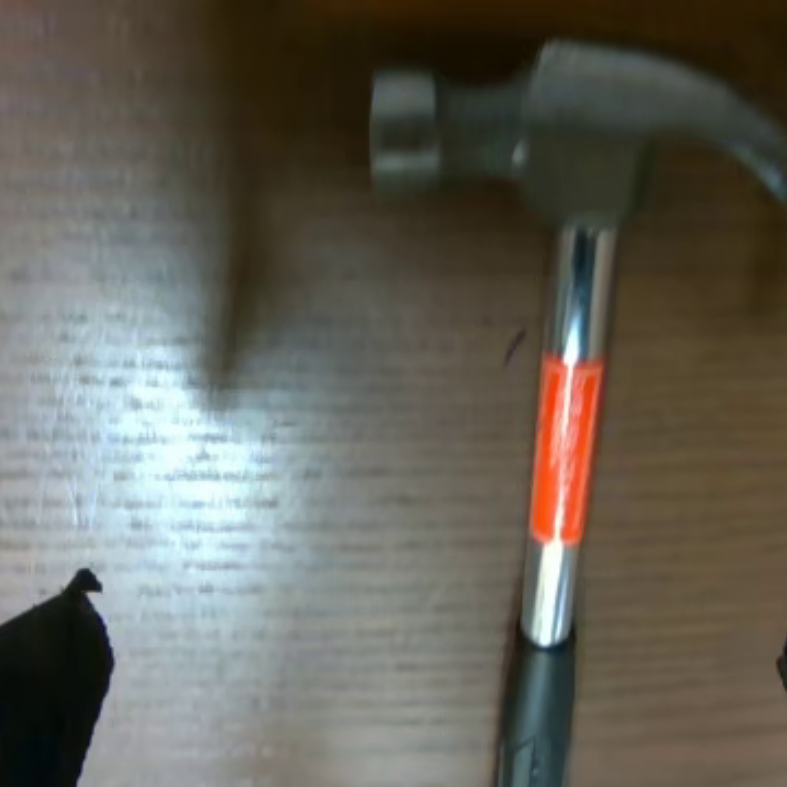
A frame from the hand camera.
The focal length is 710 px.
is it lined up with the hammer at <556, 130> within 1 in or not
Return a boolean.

False

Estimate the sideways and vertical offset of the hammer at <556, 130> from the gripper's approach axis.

It's 1.5 cm to the right and 6.4 cm up in the gripper's frame.

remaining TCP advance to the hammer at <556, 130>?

2.6 cm in the pointing direction.

